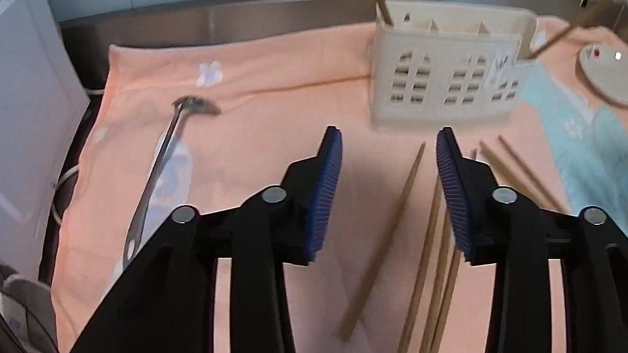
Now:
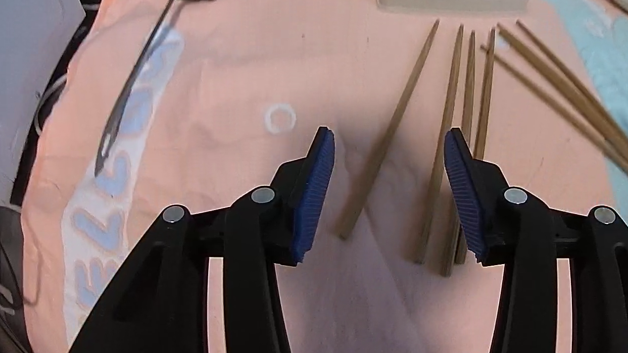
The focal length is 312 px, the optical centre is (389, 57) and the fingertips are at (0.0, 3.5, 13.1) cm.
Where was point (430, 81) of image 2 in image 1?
[416, 203]
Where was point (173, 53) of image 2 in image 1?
[184, 171]
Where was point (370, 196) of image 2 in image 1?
[364, 309]
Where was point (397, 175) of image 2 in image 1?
[386, 293]
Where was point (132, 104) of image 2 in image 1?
[152, 218]
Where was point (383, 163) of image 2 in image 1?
[375, 283]
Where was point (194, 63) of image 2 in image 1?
[206, 186]
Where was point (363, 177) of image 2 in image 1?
[358, 294]
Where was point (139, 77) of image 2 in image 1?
[155, 190]
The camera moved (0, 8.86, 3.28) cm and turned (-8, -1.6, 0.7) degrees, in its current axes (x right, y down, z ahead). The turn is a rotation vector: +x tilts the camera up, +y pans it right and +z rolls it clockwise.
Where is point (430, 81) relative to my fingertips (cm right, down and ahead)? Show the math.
Same point in image 1: (416, 203)
Lens distortion: too large to triangulate
Depth ≈ 27.0 cm
Right of the camera = (x − centre x) × depth ÷ focal length = (430 − 389) × 27.0 ÷ 312 = 3.5 cm
Down from the camera = (y − centre y) × depth ÷ focal length = (81 − 57) × 27.0 ÷ 312 = 2.1 cm
From the fingertips = (right, down, depth) − fingertips = (3.5, 2.1, 27.0) − (0.0, 3.5, 13.1) = (3.5, -1.4, 13.9) cm
Between the fingers? no
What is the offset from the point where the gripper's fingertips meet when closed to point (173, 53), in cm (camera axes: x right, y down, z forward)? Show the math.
Same point in image 1: (184, 171)
Lens distortion: too large to triangulate
Depth ≈ 24.9 cm
Right of the camera ≈ -20.9 cm
Down from the camera ≈ -0.3 cm
From the fingertips = (right, down, depth) − fingertips = (-20.9, -0.3, 24.9) − (0.0, 3.5, 13.1) = (-20.9, -3.8, 11.8) cm
Between the fingers? no
